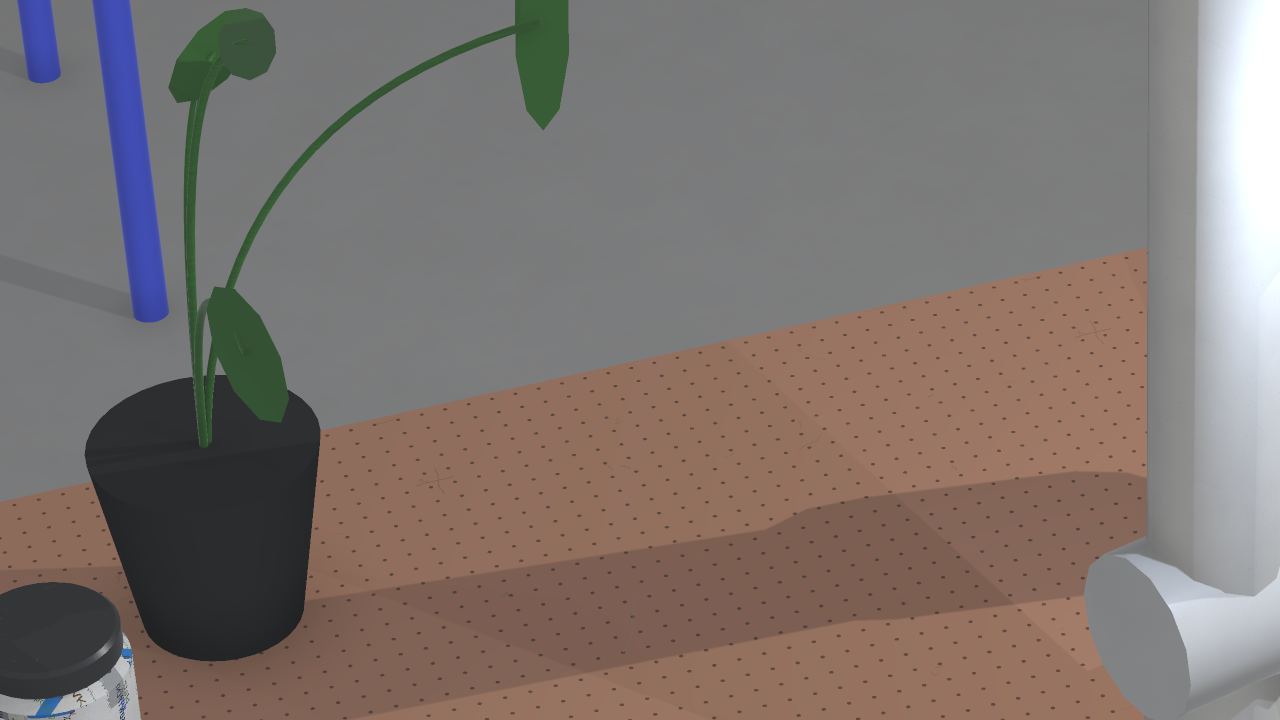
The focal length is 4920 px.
the point at (833, 161) depth (from camera): 3.93 metres
closer one (the point at (34, 490), the point at (195, 61)): The point at (195, 61)
nearer item, the point at (1239, 108) vs the point at (361, 18): The point at (1239, 108)
